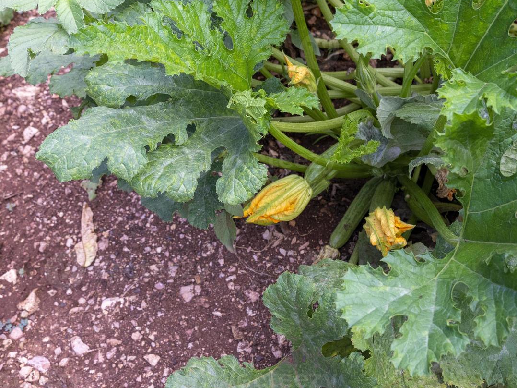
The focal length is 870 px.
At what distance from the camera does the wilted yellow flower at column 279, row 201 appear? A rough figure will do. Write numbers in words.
one hundred nineteen centimetres
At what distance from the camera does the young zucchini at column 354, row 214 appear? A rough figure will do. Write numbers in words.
one hundred thirty-two centimetres
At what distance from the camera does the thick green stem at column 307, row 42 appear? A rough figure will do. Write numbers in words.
one hundred twenty-six centimetres
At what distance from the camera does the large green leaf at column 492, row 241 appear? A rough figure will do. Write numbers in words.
one hundred three centimetres
